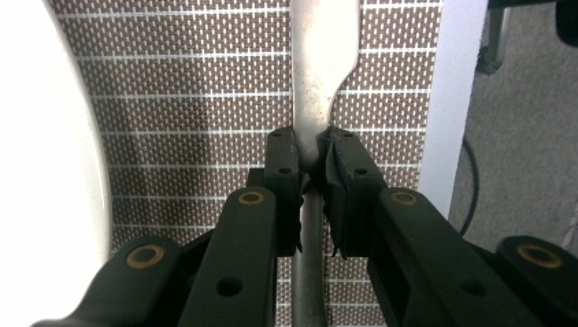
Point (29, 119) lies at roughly 8.8 centimeters from the camera.
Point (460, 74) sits 9.6 centimeters from the camera.
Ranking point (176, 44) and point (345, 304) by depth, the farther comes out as point (345, 304).
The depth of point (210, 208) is 11.7 centimeters.
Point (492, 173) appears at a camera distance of 68.1 centimeters.
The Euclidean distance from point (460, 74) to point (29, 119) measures 13.4 centimeters.
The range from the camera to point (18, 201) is 10.8 centimeters.
